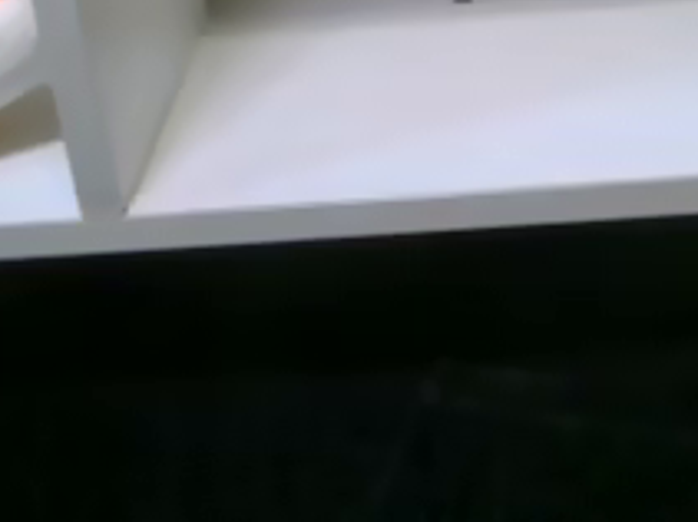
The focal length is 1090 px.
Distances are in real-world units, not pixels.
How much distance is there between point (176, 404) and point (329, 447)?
0.196 feet

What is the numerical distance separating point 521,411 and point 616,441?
3.2cm

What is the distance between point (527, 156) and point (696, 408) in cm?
10.2

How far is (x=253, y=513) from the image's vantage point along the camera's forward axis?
0.34 meters

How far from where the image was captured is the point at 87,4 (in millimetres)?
292

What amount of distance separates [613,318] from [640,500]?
0.273 ft

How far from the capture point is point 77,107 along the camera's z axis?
29.9cm

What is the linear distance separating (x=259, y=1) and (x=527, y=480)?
240 millimetres

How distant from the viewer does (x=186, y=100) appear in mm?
386

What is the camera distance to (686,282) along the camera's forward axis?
407 millimetres

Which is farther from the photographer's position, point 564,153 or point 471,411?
point 471,411

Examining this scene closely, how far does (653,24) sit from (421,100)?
10.5 cm

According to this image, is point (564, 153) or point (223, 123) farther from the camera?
point (223, 123)

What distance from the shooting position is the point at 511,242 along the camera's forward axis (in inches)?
16.62

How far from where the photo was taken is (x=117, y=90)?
1.039 ft

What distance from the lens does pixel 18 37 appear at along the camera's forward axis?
32.4cm

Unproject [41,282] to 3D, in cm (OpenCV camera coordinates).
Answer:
(-12.9, 0.8, 45.4)

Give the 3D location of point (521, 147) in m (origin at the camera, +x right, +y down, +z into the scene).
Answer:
(0.053, -0.035, 0.331)

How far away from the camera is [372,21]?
43.3cm

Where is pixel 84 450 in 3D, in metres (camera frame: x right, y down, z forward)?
(-0.089, 0.063, 0.369)

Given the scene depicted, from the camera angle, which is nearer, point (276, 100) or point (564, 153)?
point (564, 153)
